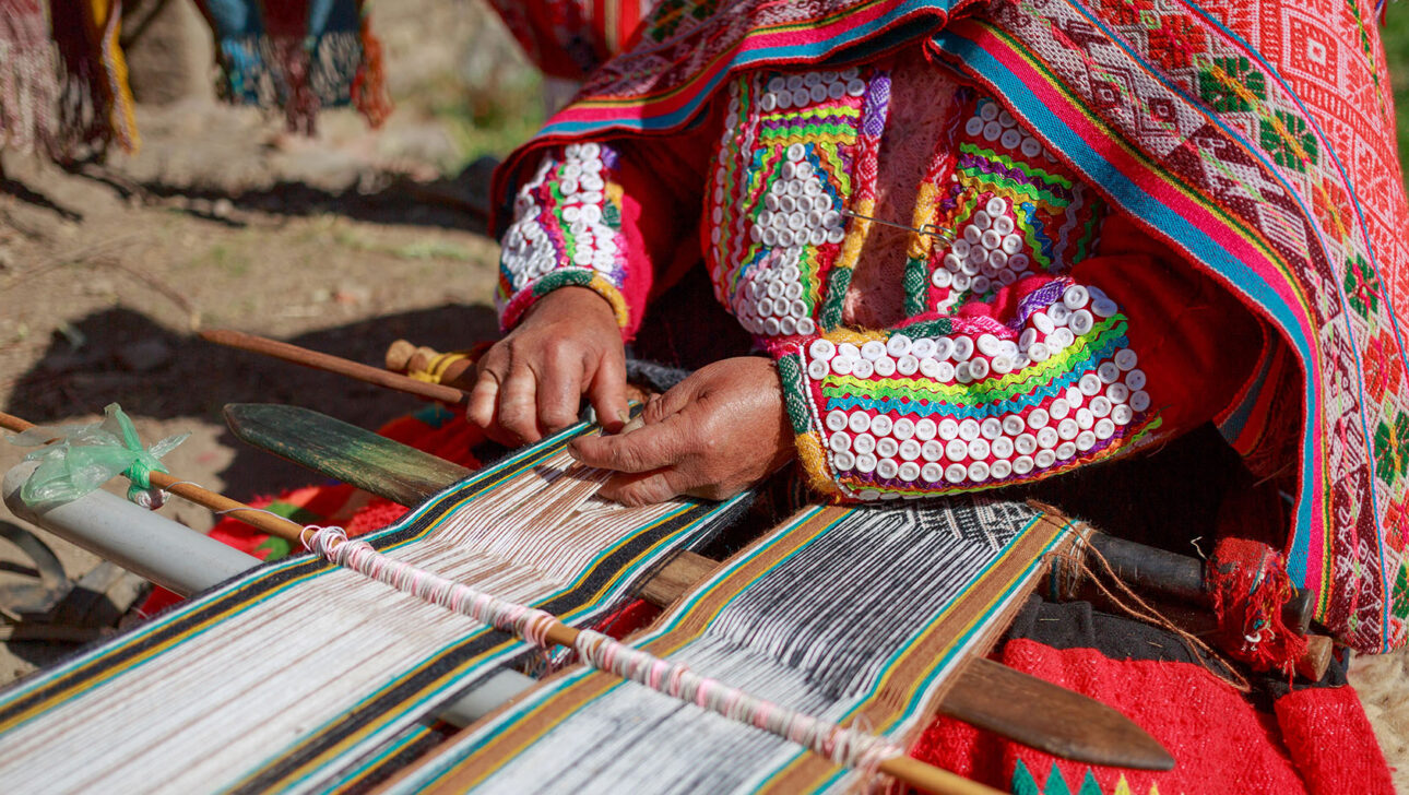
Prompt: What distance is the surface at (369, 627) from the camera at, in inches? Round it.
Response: Around 21 inches.

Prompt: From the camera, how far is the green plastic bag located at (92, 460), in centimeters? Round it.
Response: The green plastic bag located at (92, 460) sits about 62 centimeters away.

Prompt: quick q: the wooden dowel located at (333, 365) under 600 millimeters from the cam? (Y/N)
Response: N

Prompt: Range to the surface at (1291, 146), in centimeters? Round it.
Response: 59 centimeters.

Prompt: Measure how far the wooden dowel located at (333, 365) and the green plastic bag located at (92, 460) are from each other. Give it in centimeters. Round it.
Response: They're about 21 centimeters apart.

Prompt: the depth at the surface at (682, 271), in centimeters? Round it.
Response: About 87 centimeters from the camera.

